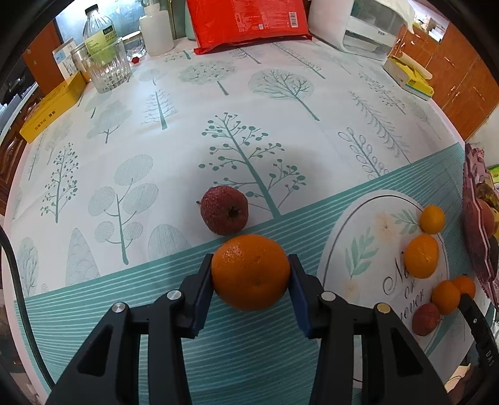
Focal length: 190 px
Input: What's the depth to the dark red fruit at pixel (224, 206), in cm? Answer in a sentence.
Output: Along the camera's viewing axis, the dark red fruit at pixel (224, 206) is 11.8 centimeters out.
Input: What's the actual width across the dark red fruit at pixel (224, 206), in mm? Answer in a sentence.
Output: Side to side, the width of the dark red fruit at pixel (224, 206) is about 31 millimeters.
